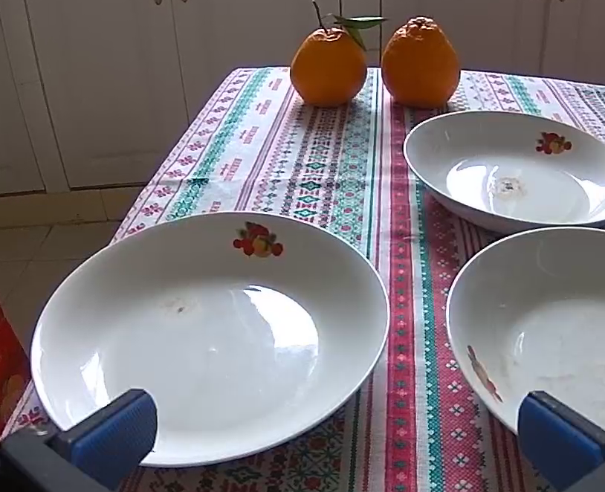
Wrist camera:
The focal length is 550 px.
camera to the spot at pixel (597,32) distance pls ~108.4 cm
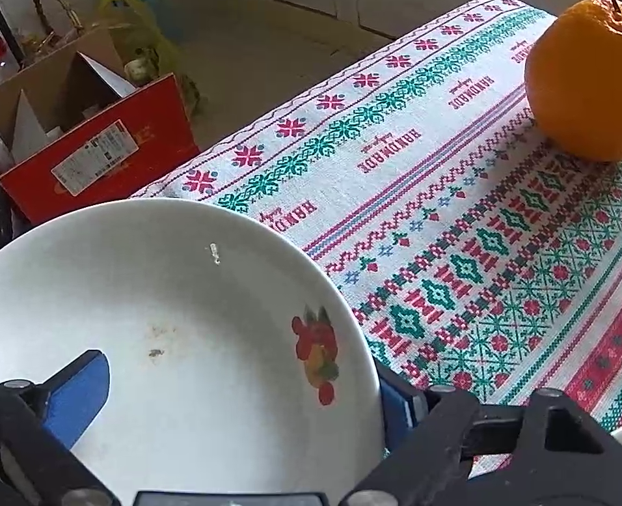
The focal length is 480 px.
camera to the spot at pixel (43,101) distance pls ~82.5 cm
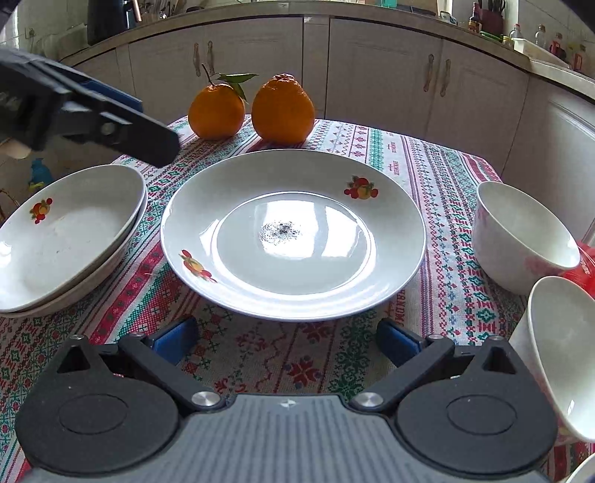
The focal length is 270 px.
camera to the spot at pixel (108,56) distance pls ~79.8 cm
